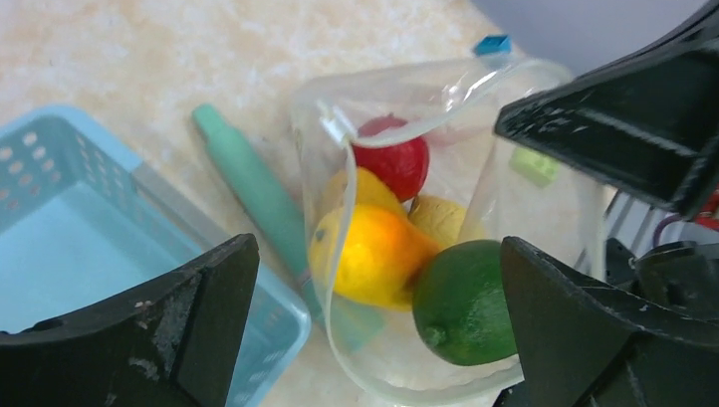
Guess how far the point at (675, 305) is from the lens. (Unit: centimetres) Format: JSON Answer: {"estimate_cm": 31}
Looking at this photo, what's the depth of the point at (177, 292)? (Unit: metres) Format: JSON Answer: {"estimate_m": 0.10}
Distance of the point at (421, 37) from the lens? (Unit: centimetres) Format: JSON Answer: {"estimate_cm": 52}
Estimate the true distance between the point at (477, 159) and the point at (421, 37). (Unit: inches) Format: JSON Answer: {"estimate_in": 7}
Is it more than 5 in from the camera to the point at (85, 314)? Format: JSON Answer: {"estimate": false}
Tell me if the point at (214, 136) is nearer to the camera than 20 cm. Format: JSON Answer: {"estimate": false}
